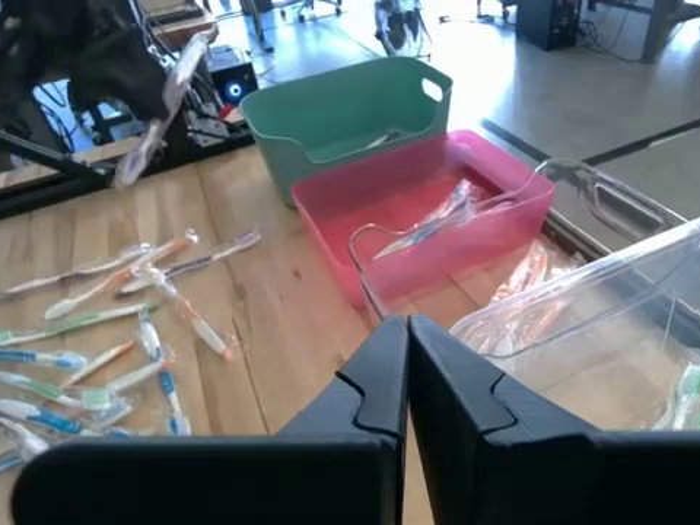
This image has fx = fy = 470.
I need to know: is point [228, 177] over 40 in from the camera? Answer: No.
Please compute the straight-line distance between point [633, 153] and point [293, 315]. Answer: 87.7 in.
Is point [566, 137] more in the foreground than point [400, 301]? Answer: No.
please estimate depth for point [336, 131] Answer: 29.8 in.
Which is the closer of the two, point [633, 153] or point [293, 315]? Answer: Point [293, 315].
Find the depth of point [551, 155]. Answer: 88.7 in.
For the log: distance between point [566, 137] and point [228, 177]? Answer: 83.0 in.
